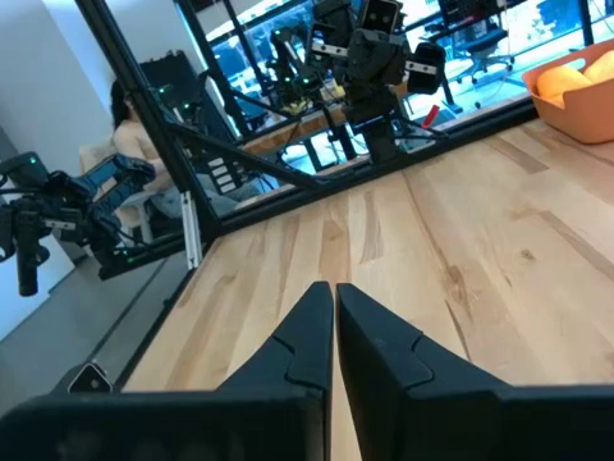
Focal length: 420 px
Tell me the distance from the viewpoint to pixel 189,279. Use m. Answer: 0.684 m
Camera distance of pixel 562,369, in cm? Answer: 27.0 cm
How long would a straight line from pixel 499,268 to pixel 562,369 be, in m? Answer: 0.130 m
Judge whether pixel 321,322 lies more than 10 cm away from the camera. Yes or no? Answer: no
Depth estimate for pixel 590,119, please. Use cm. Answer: 50.5 cm
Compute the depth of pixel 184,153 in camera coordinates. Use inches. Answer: 30.3 in
